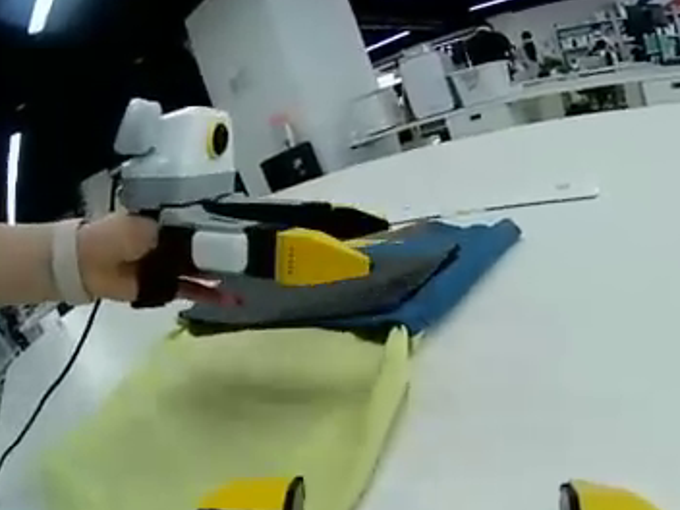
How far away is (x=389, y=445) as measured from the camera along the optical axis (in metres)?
0.171

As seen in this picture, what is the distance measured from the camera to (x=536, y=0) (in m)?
4.842

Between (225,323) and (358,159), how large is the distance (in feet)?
9.303

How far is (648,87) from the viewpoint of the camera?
1.497 metres

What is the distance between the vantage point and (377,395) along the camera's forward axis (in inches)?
7.66

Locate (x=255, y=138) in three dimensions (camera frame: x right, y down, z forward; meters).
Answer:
(-0.720, -0.963, 3.241)

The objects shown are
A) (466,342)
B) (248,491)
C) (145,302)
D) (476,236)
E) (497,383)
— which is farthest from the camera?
(476,236)

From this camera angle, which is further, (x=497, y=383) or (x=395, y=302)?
(x=395, y=302)

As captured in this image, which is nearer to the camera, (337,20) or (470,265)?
(470,265)

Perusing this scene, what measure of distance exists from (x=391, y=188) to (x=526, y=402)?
0.544m

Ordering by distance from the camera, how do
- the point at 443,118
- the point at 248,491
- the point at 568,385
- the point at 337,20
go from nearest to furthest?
the point at 248,491 < the point at 568,385 < the point at 443,118 < the point at 337,20

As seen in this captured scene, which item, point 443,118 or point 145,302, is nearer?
point 145,302

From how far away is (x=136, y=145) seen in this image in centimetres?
23.7

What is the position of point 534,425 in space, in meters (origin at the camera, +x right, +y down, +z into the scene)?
(0.077, 0.070, 0.142)

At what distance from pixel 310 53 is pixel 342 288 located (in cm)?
307.4

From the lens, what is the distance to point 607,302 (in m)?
0.189

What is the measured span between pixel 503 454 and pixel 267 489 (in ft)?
0.319

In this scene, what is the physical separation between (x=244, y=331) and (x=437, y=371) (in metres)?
0.195

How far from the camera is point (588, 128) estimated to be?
1.950 ft

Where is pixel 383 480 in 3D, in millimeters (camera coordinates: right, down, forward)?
(15, 95, 153)

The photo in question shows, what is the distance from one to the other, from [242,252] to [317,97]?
299.5 centimetres

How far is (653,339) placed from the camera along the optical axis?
0.146 meters

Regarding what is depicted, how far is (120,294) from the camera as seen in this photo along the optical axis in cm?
25.4
